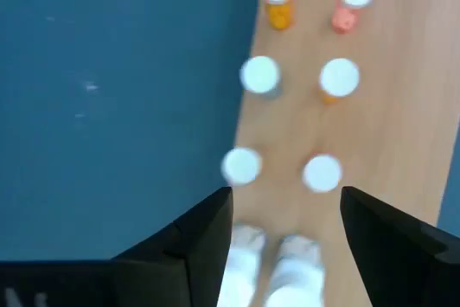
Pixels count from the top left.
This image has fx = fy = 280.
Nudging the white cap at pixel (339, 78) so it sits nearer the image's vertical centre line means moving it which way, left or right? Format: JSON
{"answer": "left"}
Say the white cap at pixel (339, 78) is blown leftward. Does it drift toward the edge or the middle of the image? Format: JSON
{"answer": "the middle"}
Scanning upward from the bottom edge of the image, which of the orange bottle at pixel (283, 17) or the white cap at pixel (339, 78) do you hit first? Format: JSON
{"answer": "the white cap"}
